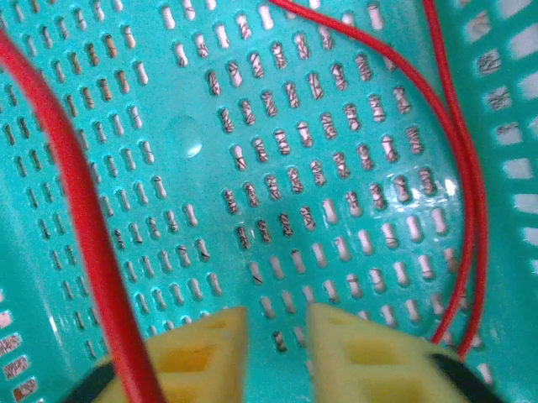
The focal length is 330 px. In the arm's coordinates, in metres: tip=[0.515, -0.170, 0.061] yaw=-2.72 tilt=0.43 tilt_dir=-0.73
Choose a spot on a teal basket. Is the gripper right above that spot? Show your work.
Teal basket: at (273, 170)
Where the gripper would land: (294, 282)
Offset right in the picture: about -0.006 m
Offset up in the picture: about 0.044 m
Picture right, in the arm's axes = (cos(yaw), sin(yaw)) = (cos(-2.72), sin(-2.72)) = (-0.912, -0.409)
Picture up, in the arm's axes = (-sin(yaw), cos(yaw)) = (0.409, -0.912)
Move = offset right * picture right + offset up * picture up = -0.006 * (-0.912, -0.409) + 0.044 * (0.409, -0.912) = (0.023, -0.038) m
Target = tip + move = (0.515, -0.170) + (0.023, -0.038) = (0.538, -0.208) m
Length of the move = sqrt(0.023^2 + (-0.038)^2) = 0.044 m
Lined up (within 0.02 m)? 0.044 >= 0.02, so no
